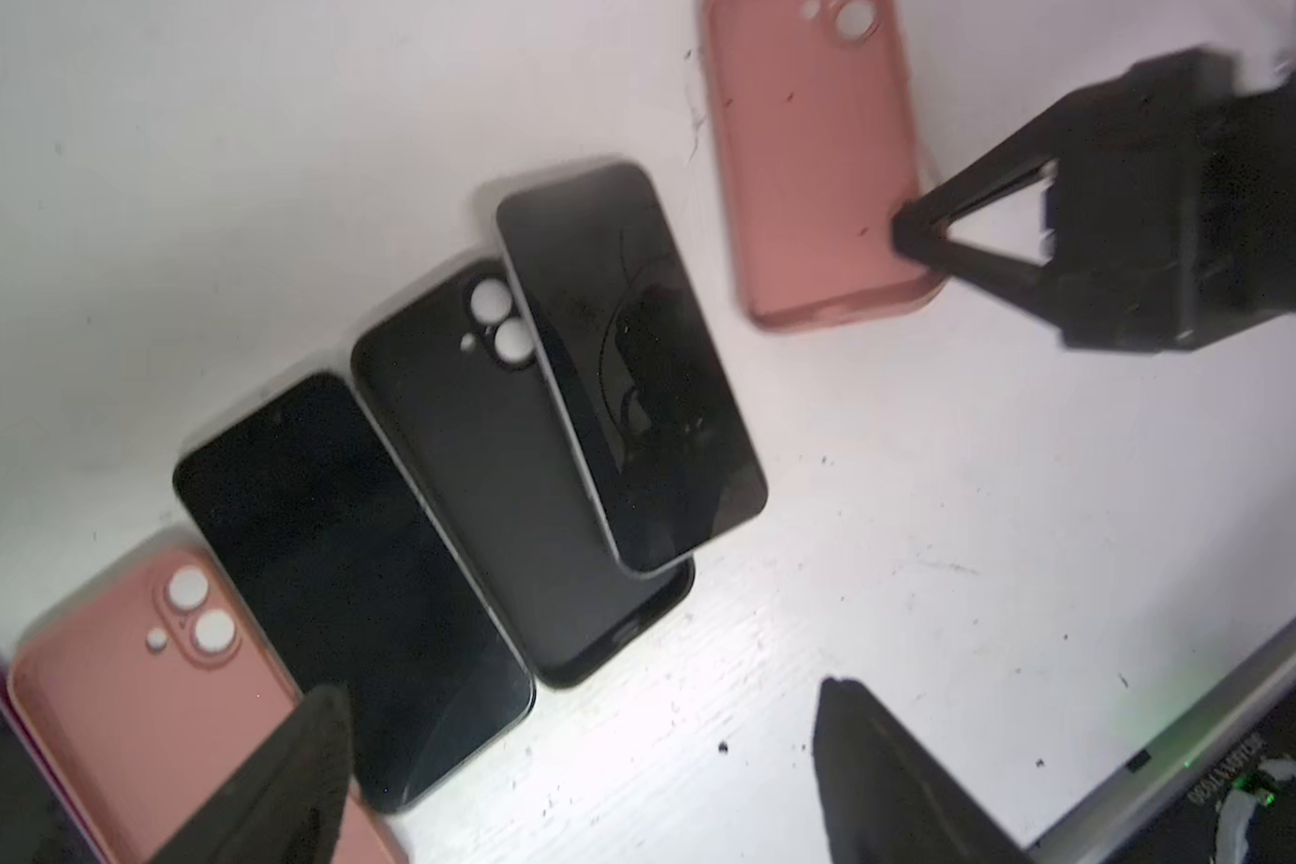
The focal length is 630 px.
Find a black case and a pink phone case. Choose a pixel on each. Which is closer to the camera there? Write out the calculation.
Black case: at (465, 413), depth ≈ 25.0 cm
Pink phone case: at (147, 722), depth ≈ 22.5 cm
Compare the depths: 22.5 < 25.0
Closer: pink phone case
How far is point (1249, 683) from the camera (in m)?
0.28
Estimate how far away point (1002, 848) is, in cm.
6.3
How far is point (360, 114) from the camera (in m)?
0.26
